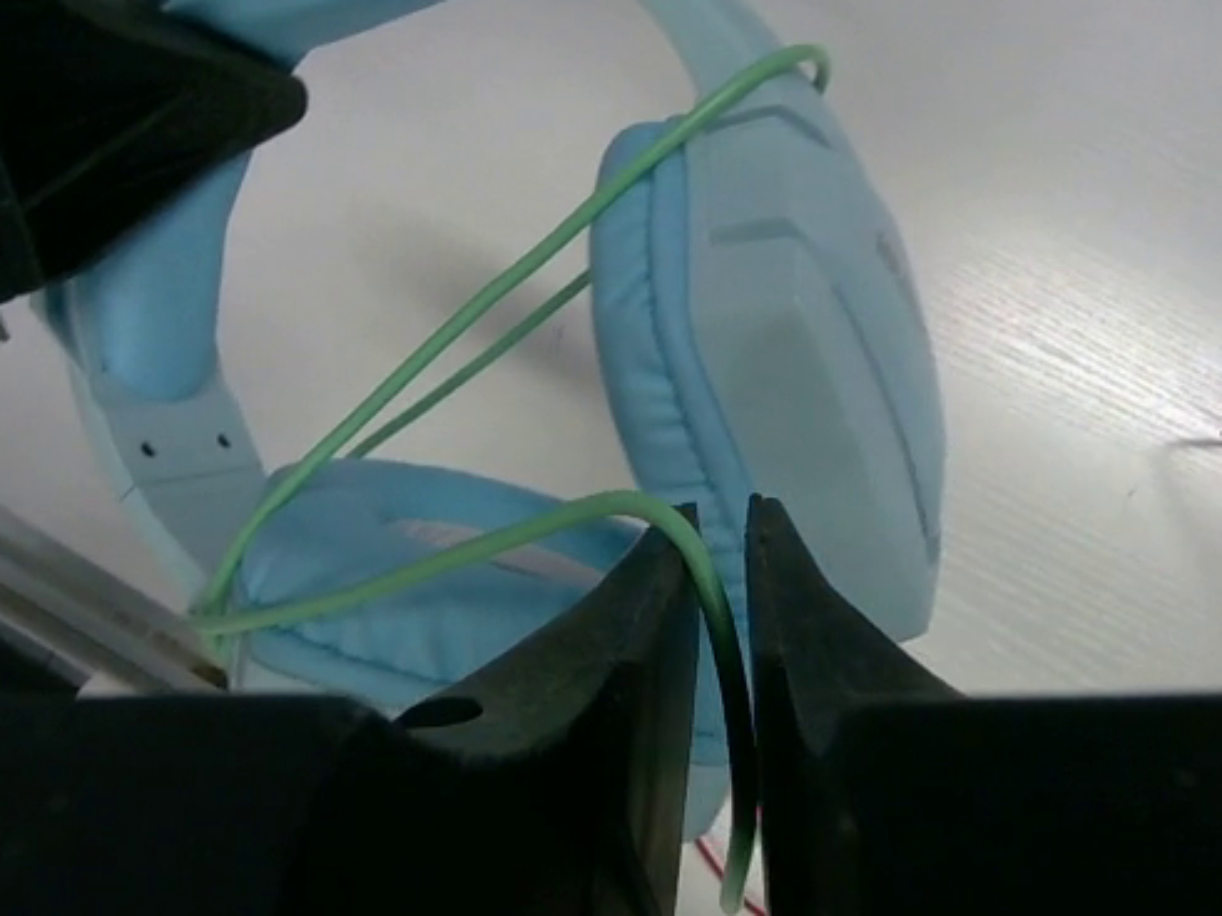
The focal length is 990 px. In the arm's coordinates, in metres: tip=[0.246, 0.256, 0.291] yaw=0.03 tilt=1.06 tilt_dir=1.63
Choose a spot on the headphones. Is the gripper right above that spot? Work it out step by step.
Headphones: at (767, 364)
Going straight down, the gripper lands at: (791, 557)
Gap right in the picture ≈ 0.006 m, ignoring height (the point only appears left of the landing spot because of the viewpoint)
Gap up in the picture ≈ 0.031 m
Picture right, in the arm's axes = (cos(yaw), sin(yaw)) = (cos(0.03), sin(0.03)) = (1.000, 0.030)
Picture up, in the arm's axes = (-sin(yaw), cos(yaw)) = (-0.030, 1.000)
Move = gap right × picture right + gap up × picture up = 0.006 × (1.000, 0.030) + 0.031 × (-0.030, 1.000) = (0.005, 0.031) m
Target = tip + move = (0.246, 0.256) + (0.005, 0.031) = (0.251, 0.287) m
Distance to move = √(0.005² + 0.031²) = 0.031 m
Lined up (within 0.02 m)? 0.031 ≥ 0.02, so no
